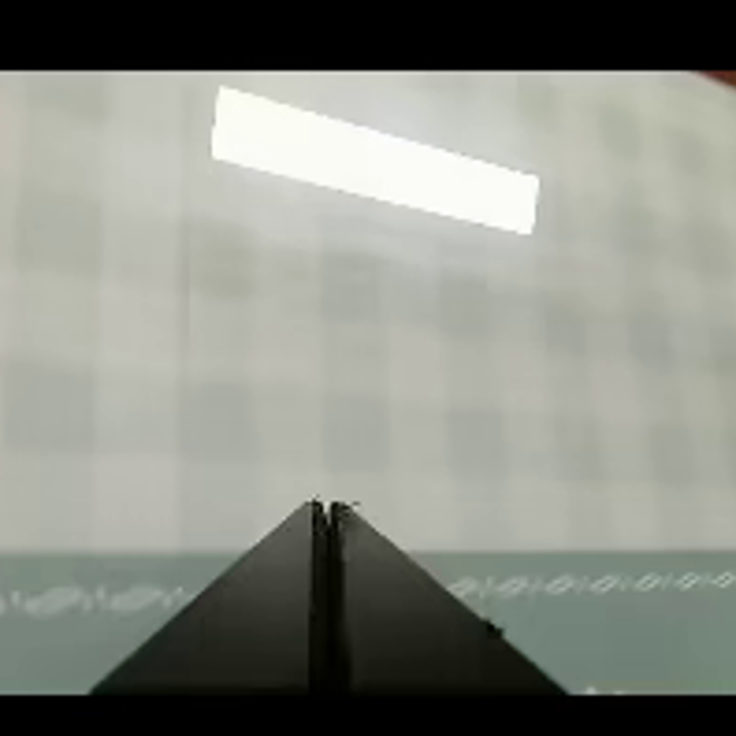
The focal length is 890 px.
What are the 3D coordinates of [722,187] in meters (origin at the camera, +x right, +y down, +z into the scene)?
(0.279, -0.142, 0.717)

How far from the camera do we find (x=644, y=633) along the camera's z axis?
0.526 m

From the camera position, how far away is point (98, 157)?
1.433ft

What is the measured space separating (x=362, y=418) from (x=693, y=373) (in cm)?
27.4

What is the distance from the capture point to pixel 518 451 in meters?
0.520

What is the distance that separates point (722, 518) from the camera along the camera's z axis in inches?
23.27

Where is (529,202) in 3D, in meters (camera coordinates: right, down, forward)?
(0.106, -0.108, 0.593)

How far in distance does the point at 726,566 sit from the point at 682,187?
287 millimetres

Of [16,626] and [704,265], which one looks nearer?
[16,626]

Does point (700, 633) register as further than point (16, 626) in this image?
Yes

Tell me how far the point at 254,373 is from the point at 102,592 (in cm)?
13.0

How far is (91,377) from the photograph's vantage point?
1.313 ft

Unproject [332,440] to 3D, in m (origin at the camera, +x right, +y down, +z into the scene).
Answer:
(-0.018, 0.037, 0.457)

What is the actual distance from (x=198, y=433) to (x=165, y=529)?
0.161ft

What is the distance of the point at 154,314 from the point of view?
0.425m

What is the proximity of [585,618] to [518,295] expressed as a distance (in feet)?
0.647

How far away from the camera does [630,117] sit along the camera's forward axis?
0.682 metres

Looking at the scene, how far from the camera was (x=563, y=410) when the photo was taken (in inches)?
21.60

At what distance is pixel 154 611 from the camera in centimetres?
38.5

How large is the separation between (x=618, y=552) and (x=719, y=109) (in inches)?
16.27

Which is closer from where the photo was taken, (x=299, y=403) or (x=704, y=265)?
(x=299, y=403)
